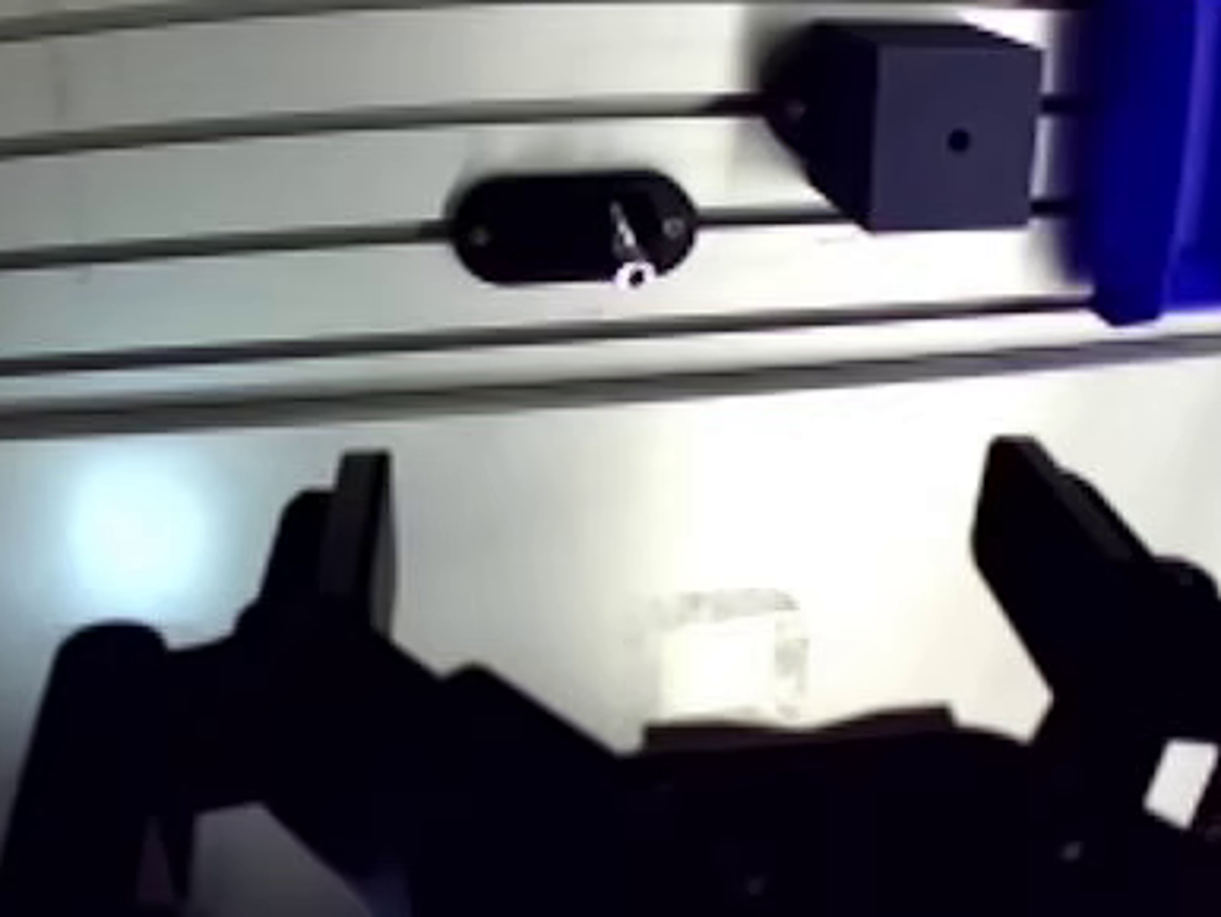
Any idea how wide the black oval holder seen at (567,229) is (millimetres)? around 46 millimetres
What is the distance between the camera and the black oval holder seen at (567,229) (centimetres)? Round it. around 50 centimetres
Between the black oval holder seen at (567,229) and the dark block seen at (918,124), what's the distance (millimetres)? around 149 millimetres
